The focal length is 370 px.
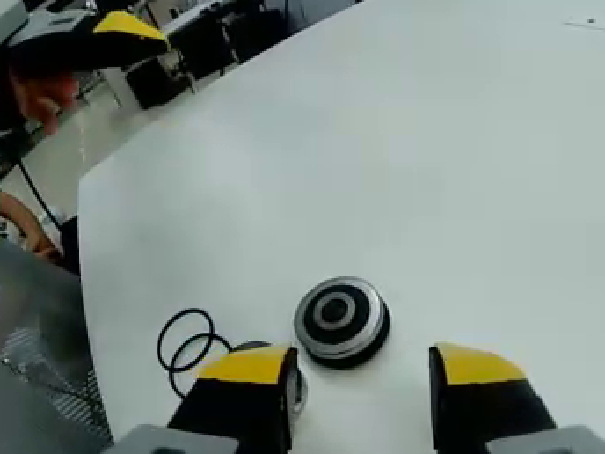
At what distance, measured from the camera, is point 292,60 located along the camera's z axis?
0.509 m

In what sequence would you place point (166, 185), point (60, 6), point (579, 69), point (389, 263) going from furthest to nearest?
1. point (60, 6)
2. point (166, 185)
3. point (579, 69)
4. point (389, 263)

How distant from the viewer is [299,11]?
7.005ft

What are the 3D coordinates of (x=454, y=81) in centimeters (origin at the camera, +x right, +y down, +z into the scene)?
(13.8, -13.1, 30.2)

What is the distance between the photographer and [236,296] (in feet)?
0.735

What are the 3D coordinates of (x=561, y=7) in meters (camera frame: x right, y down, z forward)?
(0.339, -0.282, 0.340)

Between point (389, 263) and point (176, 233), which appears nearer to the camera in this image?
point (389, 263)

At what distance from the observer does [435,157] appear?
0.240m

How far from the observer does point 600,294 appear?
128mm

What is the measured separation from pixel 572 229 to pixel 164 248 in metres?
0.285

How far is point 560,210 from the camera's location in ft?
0.551

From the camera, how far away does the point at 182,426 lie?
73 mm

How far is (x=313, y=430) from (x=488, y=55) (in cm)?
36.0

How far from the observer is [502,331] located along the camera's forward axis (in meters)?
0.143

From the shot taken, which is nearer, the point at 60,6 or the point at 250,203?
the point at 250,203

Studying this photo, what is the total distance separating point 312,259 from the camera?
222mm

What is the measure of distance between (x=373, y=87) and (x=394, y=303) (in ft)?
0.820

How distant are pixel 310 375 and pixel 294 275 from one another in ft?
0.216

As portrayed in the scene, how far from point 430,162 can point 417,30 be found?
11.60 inches

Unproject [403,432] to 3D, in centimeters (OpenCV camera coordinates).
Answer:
(3.8, 8.6, 13.3)

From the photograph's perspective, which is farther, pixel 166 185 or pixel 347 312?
pixel 166 185

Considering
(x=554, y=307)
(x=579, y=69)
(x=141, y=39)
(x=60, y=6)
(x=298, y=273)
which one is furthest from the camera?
(x=60, y=6)

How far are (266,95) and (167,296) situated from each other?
0.956 feet
